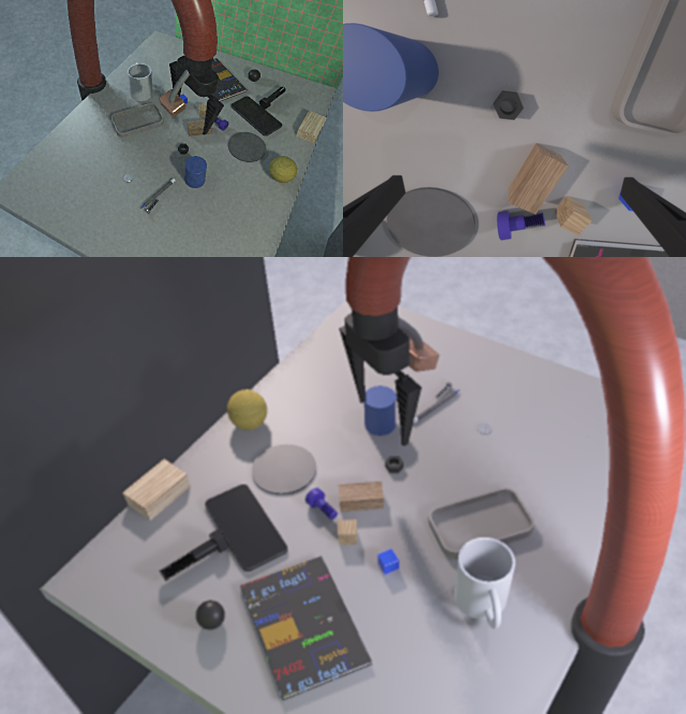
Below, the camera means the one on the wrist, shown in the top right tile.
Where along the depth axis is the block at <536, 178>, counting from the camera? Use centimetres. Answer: 19.5 cm.
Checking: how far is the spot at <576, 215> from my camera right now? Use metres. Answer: 0.213 m.
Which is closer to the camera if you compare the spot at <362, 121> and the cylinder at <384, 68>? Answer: The cylinder at <384, 68>.
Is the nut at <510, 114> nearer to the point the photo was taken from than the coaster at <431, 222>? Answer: Yes.
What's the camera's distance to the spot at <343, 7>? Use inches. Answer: 6.4 in.
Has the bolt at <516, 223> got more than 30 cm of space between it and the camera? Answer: No.
